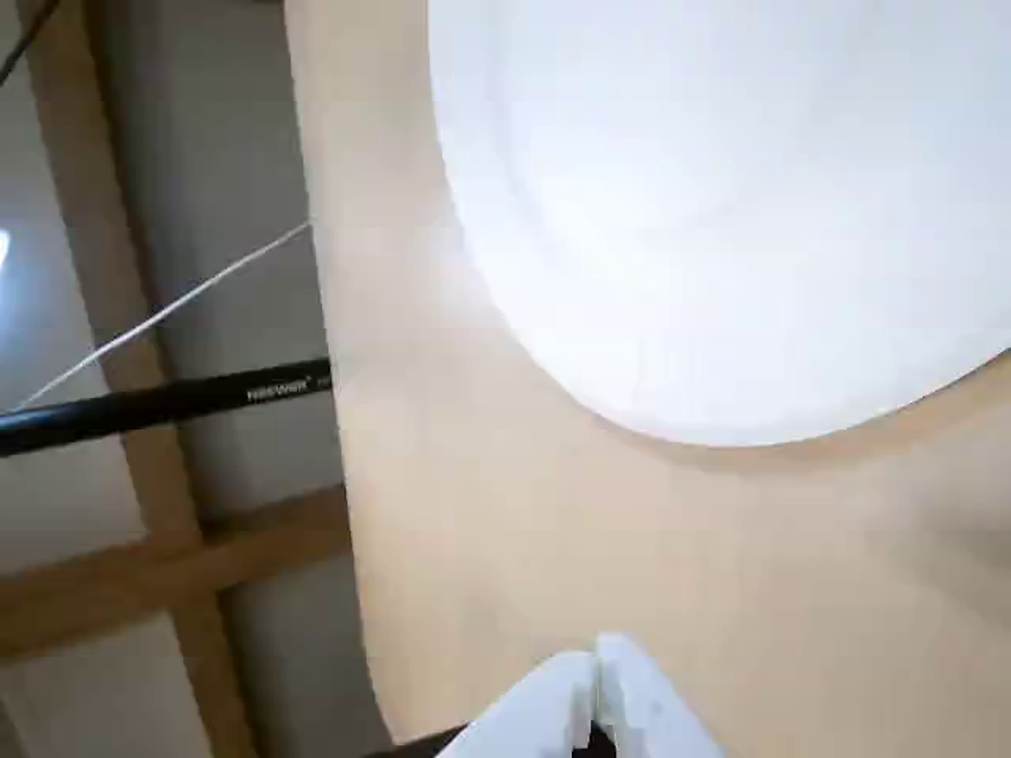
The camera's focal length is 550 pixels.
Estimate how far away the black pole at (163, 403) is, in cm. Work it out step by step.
Physical size ≈ 2.8 cm
Opposite edges: (160, 383), (167, 422)
Size in pixels = √((167 - 160)² + (422 - 383)²) = 40 px
Depth = focal length × physical size / size in pixels = 550 × 2.8 / 40 = 38.5 cm
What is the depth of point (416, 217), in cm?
22.9
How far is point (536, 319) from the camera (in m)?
0.170
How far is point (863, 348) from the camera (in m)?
0.097
